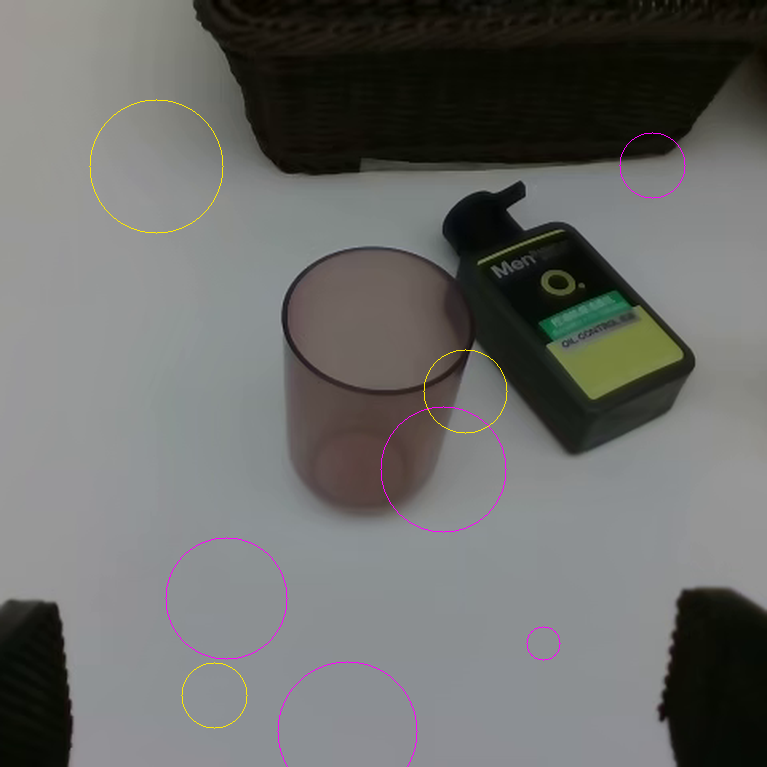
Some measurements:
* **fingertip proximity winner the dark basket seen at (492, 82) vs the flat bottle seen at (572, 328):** flat bottle
